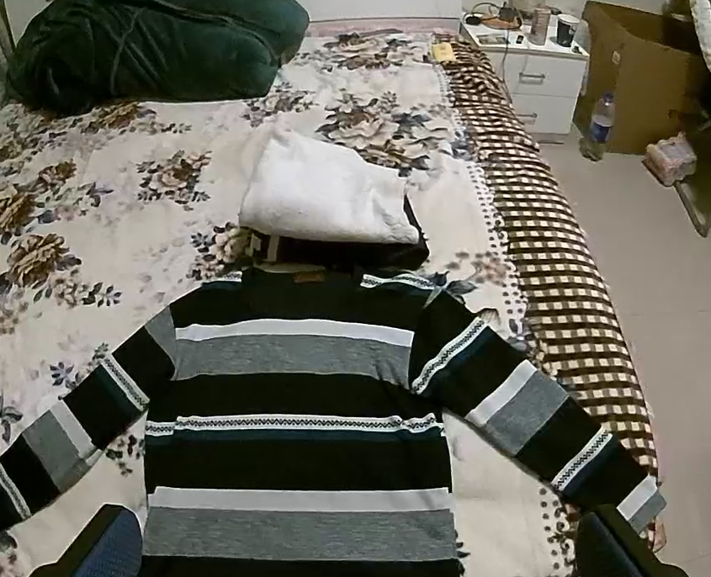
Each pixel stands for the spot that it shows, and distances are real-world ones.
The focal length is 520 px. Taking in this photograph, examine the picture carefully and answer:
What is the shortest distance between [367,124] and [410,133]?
11.7 centimetres

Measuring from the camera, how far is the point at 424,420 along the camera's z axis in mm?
686

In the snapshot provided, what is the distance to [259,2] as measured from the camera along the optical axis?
1.41 meters

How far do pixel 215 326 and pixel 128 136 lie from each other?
30.11 inches

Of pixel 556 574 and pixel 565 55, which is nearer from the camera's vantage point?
pixel 556 574

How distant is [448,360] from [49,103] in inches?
56.22

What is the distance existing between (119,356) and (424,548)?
1.781 ft

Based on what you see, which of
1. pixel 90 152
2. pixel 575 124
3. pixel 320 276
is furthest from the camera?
pixel 575 124

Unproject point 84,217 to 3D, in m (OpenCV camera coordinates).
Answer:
(-0.608, -0.177, 1.059)

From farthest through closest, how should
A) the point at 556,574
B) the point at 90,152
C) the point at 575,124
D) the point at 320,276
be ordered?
the point at 575,124, the point at 90,152, the point at 320,276, the point at 556,574

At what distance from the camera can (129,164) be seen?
118.2cm

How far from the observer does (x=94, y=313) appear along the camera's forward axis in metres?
0.88

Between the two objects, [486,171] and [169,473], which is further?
[486,171]

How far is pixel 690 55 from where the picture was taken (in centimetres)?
154.2

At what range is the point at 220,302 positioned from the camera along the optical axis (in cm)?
84.1

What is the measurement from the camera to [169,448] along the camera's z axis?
2.227 feet

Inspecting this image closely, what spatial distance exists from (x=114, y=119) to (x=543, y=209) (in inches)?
45.81

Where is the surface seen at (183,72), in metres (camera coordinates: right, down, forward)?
(-0.477, -0.622, 1.328)

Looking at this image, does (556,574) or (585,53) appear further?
(585,53)

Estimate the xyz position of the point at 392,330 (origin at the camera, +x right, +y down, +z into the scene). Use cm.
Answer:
(5.6, 6.4, 78.3)

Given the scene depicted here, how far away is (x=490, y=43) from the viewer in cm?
166.0

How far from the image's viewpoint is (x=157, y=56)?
1306mm

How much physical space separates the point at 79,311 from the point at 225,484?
1.558 feet
